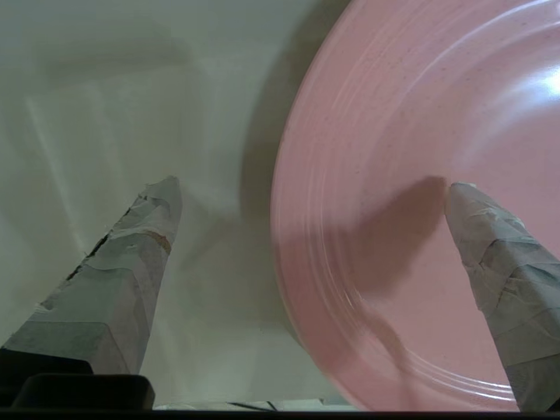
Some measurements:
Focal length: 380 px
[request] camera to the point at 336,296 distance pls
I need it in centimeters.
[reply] Roughly 15.1 cm.
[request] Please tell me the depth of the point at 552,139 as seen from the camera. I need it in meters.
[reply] Its depth is about 0.130 m.
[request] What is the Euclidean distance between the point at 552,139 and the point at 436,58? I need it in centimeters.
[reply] My estimate is 5.0 cm.
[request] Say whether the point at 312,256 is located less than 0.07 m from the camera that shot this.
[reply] No
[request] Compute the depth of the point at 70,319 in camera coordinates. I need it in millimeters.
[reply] The camera is 77 mm from the point at 70,319.
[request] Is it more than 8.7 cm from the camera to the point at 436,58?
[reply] Yes
